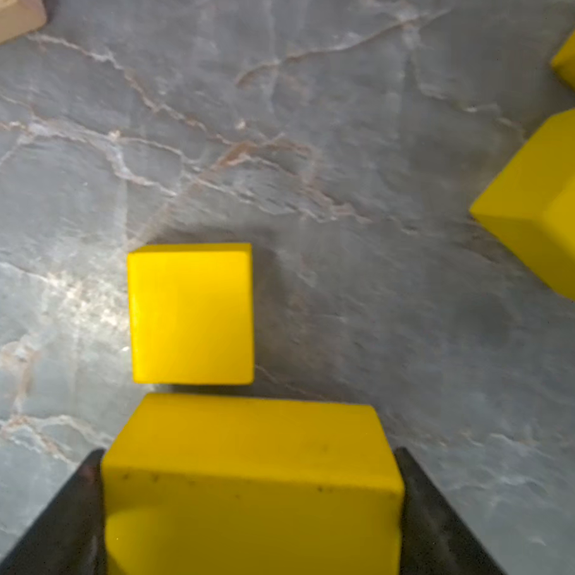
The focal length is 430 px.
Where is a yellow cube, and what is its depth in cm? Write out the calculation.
Pixel: (190, 282)
Endpoints: (130, 316), (252, 313)
Span in the image = √((252 − 130)² + (316 − 313)²) = 122 px
Real span ≈ 2.9 cm
Distance from the camera = focal length × real span ÷ span in the image = 430 × 2.9 ÷ 122 = 10.2 cm
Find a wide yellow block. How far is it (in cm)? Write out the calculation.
Pixel: (253, 493)
Endpoints: (104, 496), (399, 514)
Span in the image = √((399 − 104)² + (514 − 496)²) = 296 px
Real span ≈ 5.8 cm
Distance from the camera = focal length × real span ÷ span in the image = 430 × 5.8 ÷ 296 = 8.4 cm
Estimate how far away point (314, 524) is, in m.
0.082
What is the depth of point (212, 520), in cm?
8.3
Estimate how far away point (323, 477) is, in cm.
8.2
